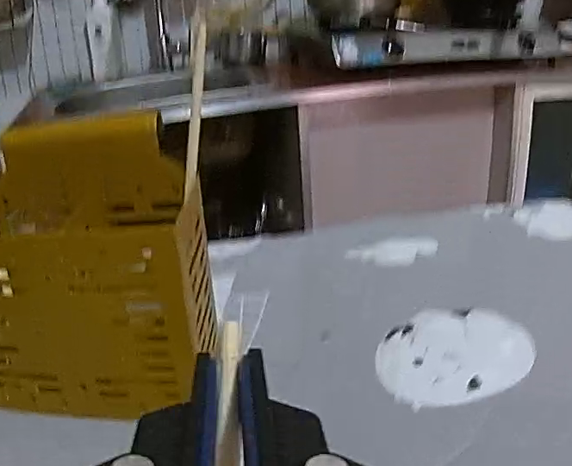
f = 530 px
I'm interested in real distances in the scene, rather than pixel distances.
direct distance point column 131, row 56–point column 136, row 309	133.2 centimetres.
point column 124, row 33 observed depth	138.4 centimetres.
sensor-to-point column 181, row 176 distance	31.1 centimetres.
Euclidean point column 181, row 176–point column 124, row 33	126.1 centimetres.
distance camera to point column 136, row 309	26.4 centimetres.
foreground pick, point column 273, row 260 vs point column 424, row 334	Point column 424, row 334.
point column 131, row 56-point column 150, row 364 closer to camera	Point column 150, row 364.
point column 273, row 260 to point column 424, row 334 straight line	14.9 centimetres.
